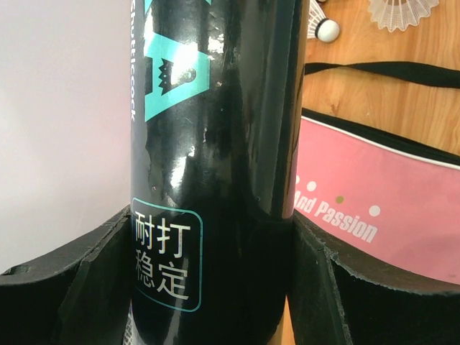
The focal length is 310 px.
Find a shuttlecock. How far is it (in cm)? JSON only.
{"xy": [387, 16], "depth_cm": 34.1}
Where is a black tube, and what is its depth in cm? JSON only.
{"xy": [218, 48], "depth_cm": 8.4}
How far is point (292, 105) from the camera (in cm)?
9.8
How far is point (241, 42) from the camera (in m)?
0.08
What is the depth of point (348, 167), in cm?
31.9
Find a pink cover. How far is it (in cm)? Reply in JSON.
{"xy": [397, 204], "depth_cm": 26.7}
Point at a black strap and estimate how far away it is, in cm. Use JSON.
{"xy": [420, 73], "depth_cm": 30.0}
